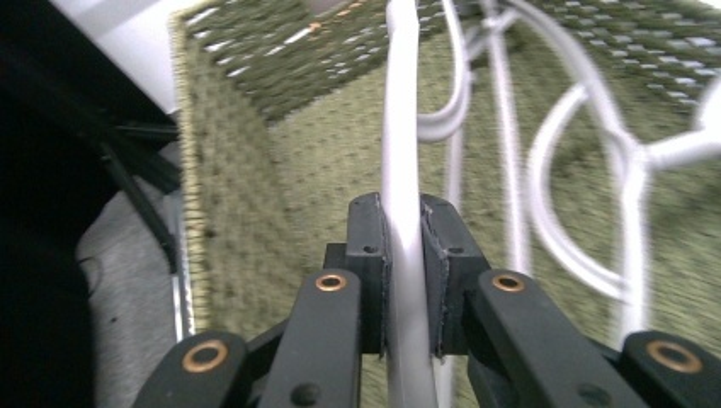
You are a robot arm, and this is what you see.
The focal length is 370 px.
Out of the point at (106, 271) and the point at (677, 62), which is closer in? The point at (677, 62) is closest.
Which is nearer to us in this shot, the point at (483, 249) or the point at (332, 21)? The point at (483, 249), I think.
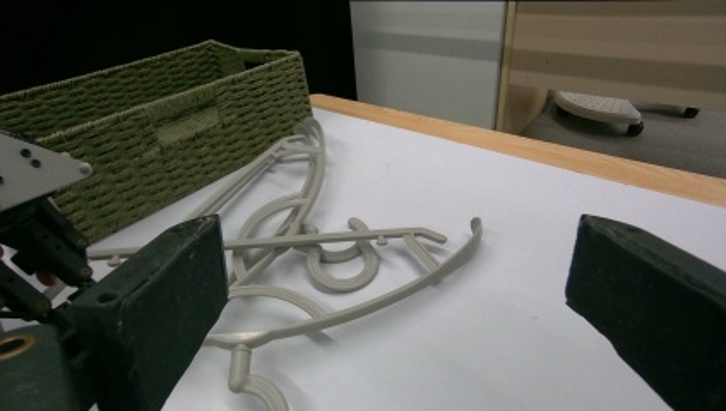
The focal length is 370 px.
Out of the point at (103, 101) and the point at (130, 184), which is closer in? The point at (130, 184) is closest.
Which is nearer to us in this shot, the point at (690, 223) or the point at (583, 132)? The point at (690, 223), I think.
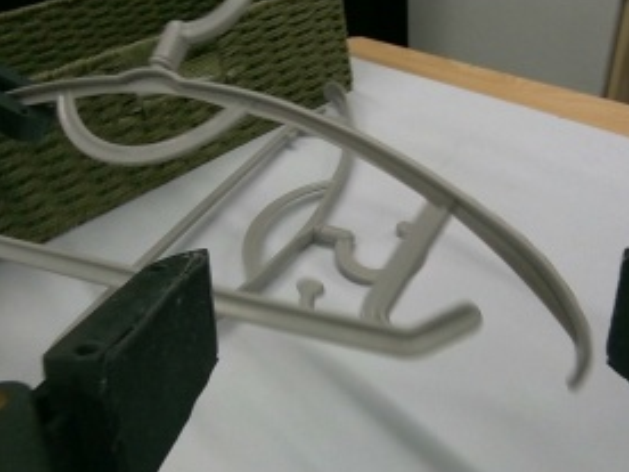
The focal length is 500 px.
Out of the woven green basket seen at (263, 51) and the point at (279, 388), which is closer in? The point at (279, 388) is closest.
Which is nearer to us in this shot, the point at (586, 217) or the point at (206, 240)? The point at (586, 217), I think.
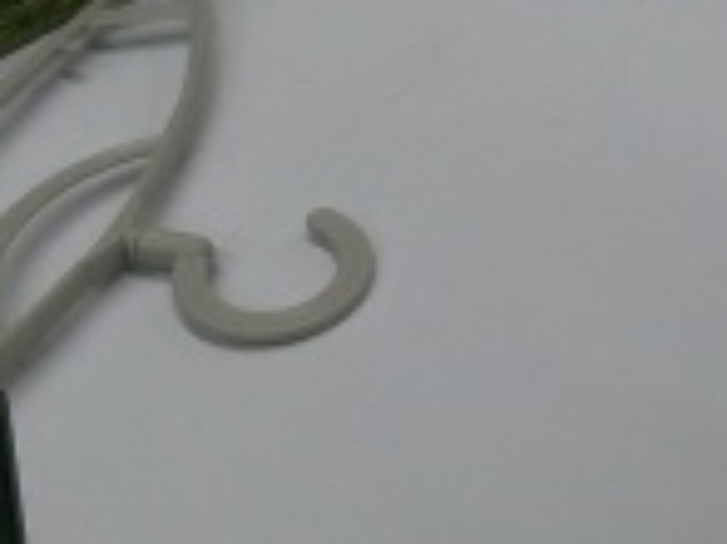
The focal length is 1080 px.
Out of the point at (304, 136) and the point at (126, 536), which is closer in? The point at (126, 536) is closest.
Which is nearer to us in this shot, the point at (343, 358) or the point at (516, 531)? The point at (516, 531), I think.
